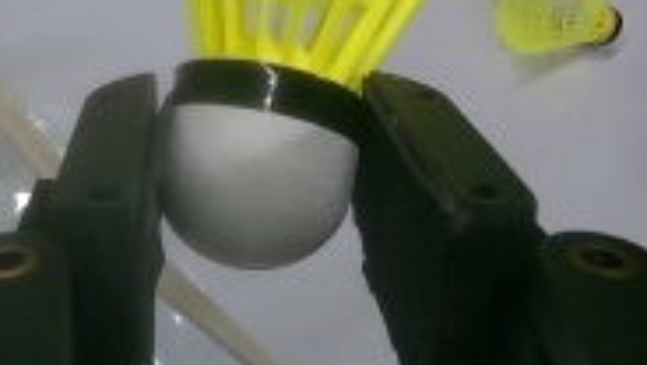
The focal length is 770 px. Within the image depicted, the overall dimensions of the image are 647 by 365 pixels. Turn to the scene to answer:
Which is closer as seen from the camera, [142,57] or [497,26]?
[142,57]

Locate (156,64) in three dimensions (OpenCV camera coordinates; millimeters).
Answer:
(-90, -63, 403)

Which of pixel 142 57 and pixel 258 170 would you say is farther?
pixel 142 57

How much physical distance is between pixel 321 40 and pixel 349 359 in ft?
1.020

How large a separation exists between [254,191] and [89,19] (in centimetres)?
33.8

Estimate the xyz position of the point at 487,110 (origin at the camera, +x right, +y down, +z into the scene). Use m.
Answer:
(0.095, -0.044, 0.475)

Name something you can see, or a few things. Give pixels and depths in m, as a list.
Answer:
- round cork [251, 184]: 0.092 m

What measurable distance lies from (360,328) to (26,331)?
1.130 feet

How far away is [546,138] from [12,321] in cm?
45.3

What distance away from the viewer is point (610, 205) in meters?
0.484

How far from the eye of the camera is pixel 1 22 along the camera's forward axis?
0.376 m

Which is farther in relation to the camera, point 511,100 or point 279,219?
point 511,100

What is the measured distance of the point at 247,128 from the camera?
92 millimetres

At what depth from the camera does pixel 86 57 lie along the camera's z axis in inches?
15.27

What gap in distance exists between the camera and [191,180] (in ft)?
0.303

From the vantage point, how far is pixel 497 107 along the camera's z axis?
480mm

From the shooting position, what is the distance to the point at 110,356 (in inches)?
3.05

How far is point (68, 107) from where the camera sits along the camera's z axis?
0.375m
